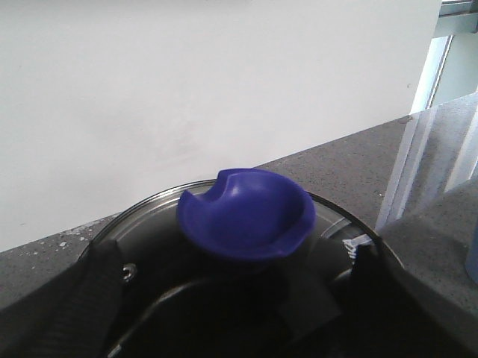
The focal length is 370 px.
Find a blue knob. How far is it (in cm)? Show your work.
Location: (246, 217)
Endpoints: (176, 215), (316, 215)
Size in pixels = 316 - 176 = 140 px
Actual size ≈ 6.1 cm
Distance from the camera = focal length * actual size / size in pixels = 370 * 6.1 / 140 = 16.1 cm
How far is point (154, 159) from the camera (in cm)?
45.4
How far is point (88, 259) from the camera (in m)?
0.09
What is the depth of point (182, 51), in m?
0.41
